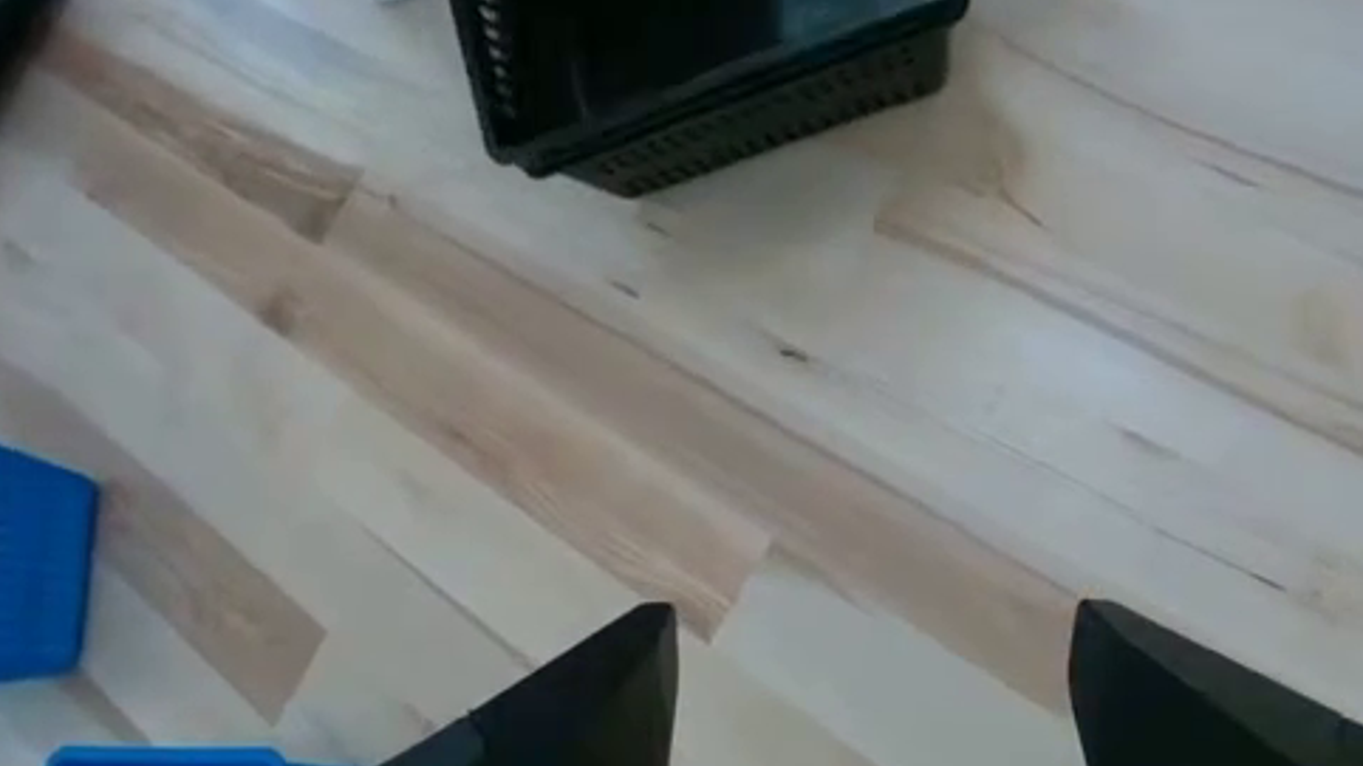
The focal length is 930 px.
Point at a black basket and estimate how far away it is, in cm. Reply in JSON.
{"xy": [592, 38], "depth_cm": 37.9}
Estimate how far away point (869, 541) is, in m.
0.31
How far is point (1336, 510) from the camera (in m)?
0.26
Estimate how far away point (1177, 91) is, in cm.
30.0
